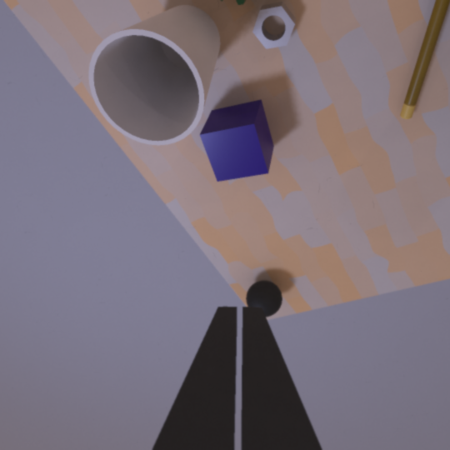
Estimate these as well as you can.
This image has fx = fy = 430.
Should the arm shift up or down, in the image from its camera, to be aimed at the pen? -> The gripper, to aim squarely at the pen, must move in the image up.
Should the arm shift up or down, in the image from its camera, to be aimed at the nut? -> The gripper, to aim squarely at the nut, must move in the image up.
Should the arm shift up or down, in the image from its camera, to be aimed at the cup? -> The gripper, to aim squarely at the cup, must move in the image up.
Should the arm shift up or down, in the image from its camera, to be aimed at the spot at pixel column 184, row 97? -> The gripper, to aim squarely at the spot at pixel column 184, row 97, must move in the image up.
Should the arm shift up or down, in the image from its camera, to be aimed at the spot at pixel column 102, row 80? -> The gripper, to aim squarely at the spot at pixel column 102, row 80, must move in the image up.
